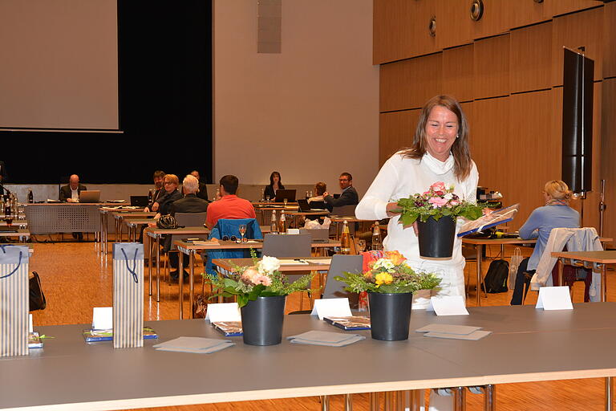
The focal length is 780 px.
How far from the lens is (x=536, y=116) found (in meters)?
12.9

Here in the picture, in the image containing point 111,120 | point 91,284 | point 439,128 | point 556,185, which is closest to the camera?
point 439,128

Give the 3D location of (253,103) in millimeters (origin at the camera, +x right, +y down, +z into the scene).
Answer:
(-1244, -2298, 17719)

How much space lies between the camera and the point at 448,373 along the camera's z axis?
2121mm

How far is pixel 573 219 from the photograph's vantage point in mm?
6832

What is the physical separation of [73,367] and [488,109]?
42.7ft

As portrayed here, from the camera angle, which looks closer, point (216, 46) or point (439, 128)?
point (439, 128)

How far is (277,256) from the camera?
604 centimetres

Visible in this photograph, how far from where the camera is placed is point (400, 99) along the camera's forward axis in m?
17.7

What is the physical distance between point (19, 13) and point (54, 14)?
68 cm

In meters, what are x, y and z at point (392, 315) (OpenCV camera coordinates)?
(0.27, 0.35, 2.50)

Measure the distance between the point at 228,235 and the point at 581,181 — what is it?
6.02 meters

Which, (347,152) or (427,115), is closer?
(427,115)

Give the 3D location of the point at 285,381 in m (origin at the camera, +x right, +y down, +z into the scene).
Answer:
(-0.06, 0.45, 2.00)

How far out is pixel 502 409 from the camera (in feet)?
14.3

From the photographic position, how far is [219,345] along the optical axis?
7.88ft

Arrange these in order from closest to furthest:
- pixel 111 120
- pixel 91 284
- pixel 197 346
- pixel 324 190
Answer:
pixel 197 346, pixel 91 284, pixel 324 190, pixel 111 120

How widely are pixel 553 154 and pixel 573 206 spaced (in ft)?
3.18

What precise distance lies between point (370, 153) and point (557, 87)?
22.1ft

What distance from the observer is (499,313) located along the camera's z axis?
3.12 metres

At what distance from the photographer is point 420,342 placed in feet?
8.27

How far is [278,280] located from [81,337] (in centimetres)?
67

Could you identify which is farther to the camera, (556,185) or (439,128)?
(556,185)
